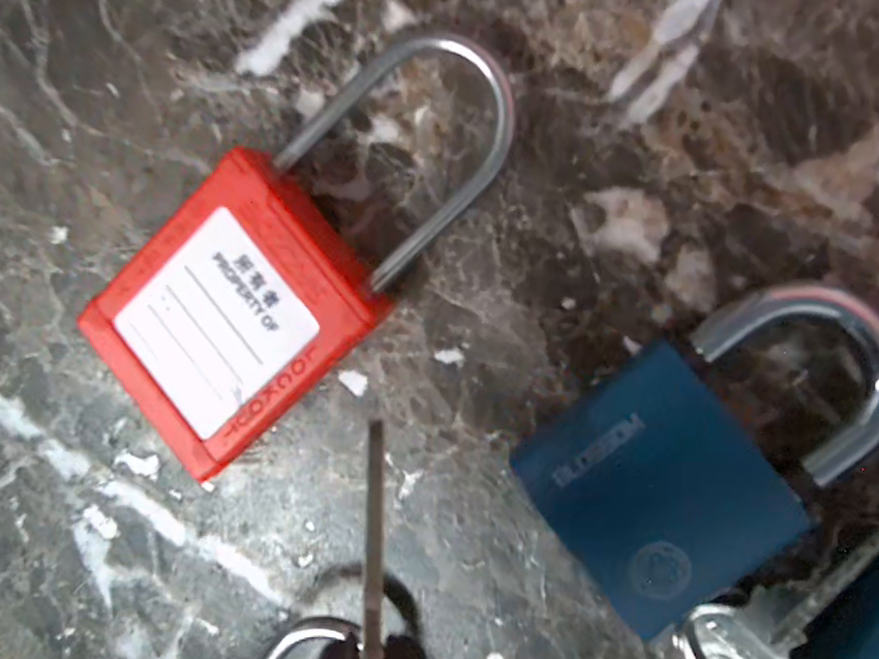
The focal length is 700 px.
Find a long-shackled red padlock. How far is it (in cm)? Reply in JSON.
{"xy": [243, 300], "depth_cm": 12.4}
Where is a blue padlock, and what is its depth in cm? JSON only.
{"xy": [650, 481], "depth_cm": 11.7}
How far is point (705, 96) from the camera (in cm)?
12.3
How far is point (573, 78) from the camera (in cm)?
12.8
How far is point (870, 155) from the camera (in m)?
0.119
